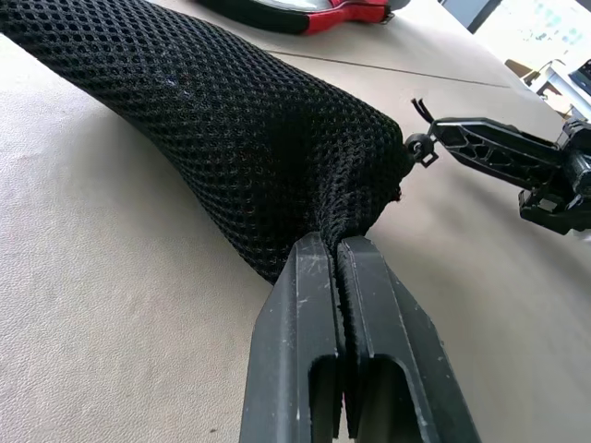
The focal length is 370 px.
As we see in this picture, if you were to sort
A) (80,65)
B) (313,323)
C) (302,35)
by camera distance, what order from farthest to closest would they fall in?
(302,35), (80,65), (313,323)

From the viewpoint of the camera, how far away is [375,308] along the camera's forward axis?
64 millimetres

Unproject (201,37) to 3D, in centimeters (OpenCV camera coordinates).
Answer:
(-3.3, -6.7, 12.9)

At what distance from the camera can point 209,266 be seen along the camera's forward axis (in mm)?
129

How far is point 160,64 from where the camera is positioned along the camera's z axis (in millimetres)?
118

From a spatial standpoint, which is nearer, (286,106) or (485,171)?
(286,106)

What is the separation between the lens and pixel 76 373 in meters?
0.097

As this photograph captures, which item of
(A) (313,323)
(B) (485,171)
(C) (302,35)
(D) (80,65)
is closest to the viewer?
(A) (313,323)

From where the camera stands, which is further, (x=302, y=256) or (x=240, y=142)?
(x=240, y=142)

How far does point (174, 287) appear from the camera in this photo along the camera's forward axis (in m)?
0.121

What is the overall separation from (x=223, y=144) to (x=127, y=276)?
0.172 ft

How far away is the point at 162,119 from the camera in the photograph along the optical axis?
0.386 feet

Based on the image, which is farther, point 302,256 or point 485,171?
point 485,171

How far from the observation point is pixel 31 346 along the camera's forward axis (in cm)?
9.6

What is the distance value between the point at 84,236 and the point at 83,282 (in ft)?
0.054

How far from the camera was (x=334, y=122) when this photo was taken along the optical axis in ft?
0.401

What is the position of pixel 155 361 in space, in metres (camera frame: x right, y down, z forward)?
(-0.041, 0.041, 0.107)

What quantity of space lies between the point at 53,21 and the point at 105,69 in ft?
0.081

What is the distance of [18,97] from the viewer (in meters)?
0.139

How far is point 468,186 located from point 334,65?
0.470ft

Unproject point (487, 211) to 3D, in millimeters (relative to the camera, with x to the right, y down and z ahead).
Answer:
(140, -9, 264)

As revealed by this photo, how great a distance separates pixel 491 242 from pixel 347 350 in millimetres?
217

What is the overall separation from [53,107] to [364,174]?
0.125 m
